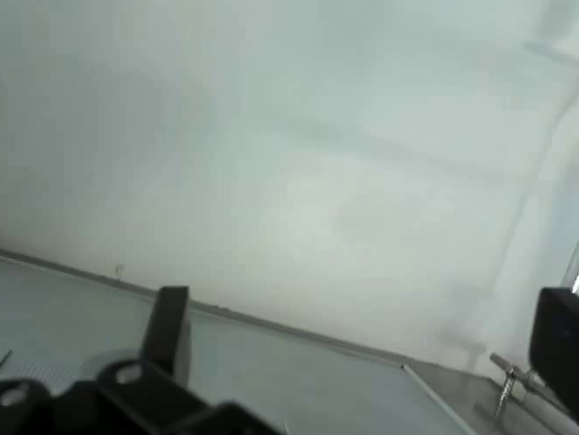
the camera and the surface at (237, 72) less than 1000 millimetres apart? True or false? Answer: true
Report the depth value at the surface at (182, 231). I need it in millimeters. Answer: 699
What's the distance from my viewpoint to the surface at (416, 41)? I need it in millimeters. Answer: 712
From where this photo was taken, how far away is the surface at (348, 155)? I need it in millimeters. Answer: 712
